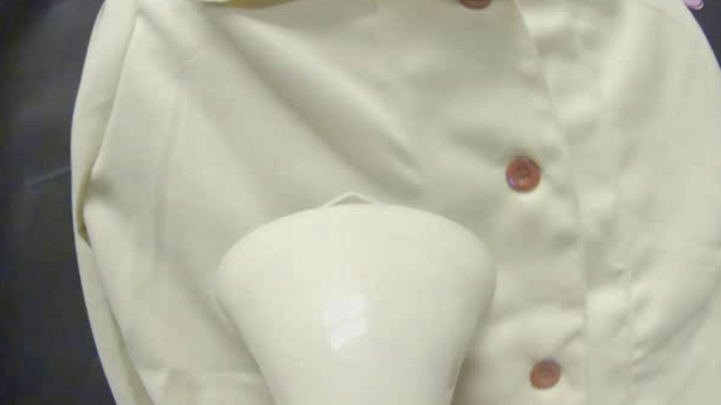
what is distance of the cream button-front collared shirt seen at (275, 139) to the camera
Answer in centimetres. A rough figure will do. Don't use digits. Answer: fifteen centimetres
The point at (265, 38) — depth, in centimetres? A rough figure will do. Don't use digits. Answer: fifteen centimetres
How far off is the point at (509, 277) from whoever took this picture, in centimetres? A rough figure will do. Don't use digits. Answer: fifteen centimetres
